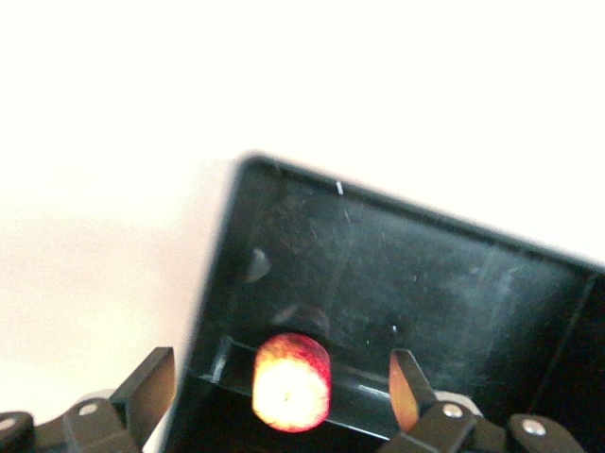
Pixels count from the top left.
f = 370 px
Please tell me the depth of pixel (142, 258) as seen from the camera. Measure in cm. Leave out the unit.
34.1
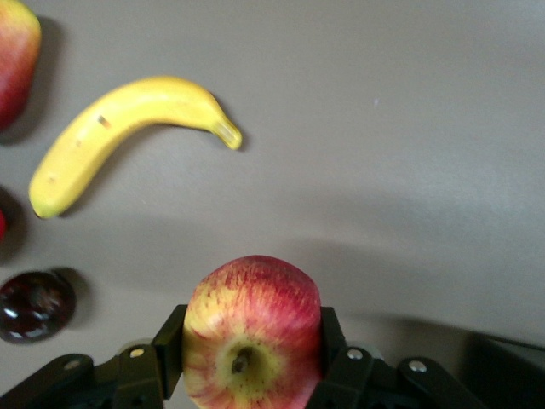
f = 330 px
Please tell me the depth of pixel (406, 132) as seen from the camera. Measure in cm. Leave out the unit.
30.0
